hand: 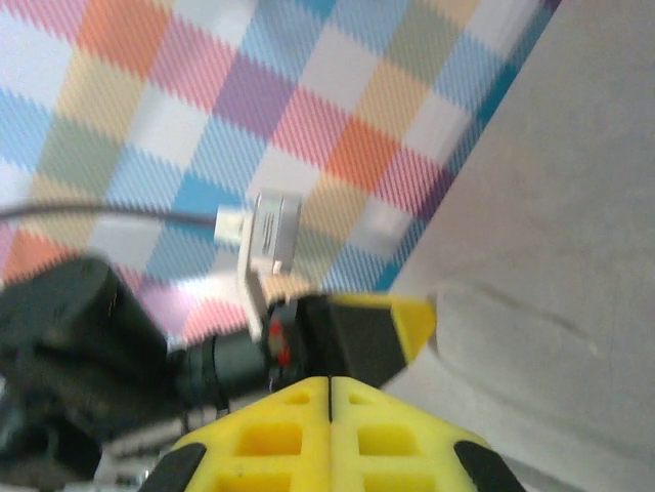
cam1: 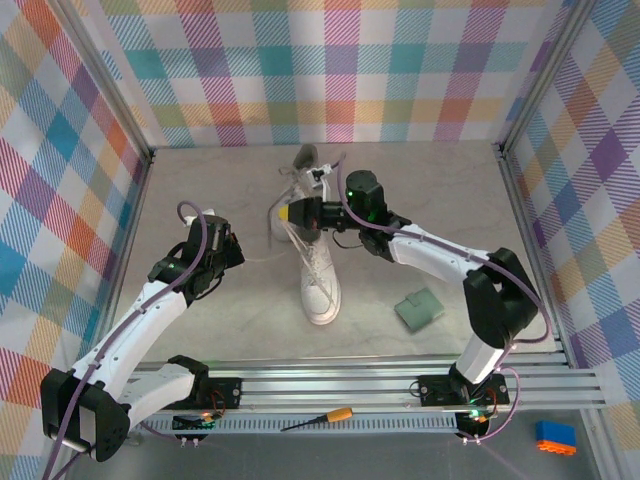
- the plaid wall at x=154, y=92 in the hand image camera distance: 0.52m
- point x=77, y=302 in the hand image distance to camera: 0.18m
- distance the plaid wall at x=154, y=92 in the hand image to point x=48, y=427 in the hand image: 0.43m
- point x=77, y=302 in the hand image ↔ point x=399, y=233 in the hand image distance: 0.54m
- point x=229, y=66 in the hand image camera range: 0.52m
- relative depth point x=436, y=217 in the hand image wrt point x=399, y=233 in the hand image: -0.09m
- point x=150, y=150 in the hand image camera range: 0.54m
